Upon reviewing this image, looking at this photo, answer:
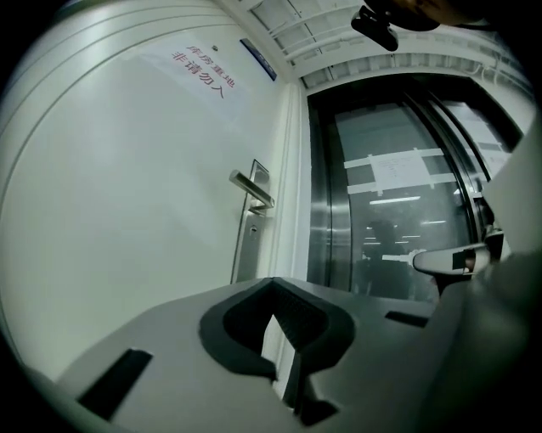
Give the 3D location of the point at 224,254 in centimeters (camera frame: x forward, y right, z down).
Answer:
(25.3, -9.6, 7.9)

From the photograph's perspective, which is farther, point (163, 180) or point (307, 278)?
point (307, 278)

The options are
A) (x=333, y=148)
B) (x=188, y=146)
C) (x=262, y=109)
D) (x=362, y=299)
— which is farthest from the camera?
(x=333, y=148)

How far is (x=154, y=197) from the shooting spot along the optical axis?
0.154m

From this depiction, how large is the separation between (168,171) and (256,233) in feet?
0.750

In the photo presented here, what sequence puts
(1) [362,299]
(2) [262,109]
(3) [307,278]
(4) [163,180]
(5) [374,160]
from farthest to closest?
(5) [374,160], (3) [307,278], (2) [262,109], (4) [163,180], (1) [362,299]

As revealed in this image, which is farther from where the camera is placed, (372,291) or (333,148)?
(333,148)

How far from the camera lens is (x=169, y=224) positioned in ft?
0.568

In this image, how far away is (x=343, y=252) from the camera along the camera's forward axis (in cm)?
54.7

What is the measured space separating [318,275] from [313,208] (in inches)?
12.08

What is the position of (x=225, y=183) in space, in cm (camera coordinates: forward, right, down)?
(26.6, -9.9, -7.2)

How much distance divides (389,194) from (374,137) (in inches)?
16.63

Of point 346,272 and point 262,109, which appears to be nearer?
point 262,109

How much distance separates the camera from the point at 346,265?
52.3cm

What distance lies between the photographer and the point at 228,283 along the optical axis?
0.249 meters

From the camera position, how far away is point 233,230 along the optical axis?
276 mm

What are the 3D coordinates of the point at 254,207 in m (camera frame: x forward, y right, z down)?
(0.306, -0.040, -0.022)

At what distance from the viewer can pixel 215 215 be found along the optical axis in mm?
244

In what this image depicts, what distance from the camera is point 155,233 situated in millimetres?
153

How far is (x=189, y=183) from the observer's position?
203 millimetres

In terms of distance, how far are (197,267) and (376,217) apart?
0.709 meters

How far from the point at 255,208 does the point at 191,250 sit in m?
0.168

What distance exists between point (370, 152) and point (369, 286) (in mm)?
728
